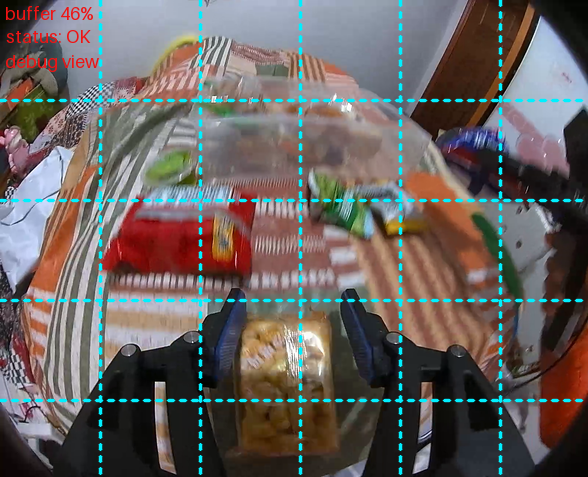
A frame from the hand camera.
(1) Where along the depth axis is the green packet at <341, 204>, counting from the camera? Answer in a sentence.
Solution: Its depth is about 18.9 cm.
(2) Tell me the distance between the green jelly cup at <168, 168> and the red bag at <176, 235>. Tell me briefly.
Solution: Around 8.0 cm.
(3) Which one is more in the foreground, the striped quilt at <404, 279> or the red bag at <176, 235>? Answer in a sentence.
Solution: The red bag is nearer the lens.
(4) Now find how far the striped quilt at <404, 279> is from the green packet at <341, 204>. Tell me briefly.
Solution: Best guess: 8.2 cm.
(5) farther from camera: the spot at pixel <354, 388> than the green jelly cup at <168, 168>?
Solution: No
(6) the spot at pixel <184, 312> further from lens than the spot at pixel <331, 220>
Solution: No
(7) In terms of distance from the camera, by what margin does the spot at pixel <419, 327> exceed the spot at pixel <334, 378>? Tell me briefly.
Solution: Looks like 2.2 cm.
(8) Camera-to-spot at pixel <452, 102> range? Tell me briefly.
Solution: About 138.9 cm.
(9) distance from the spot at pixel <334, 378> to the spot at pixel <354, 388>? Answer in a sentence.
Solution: The distance is about 1.5 cm.
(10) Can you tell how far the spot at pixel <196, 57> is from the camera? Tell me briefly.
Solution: 42.7 cm or so.
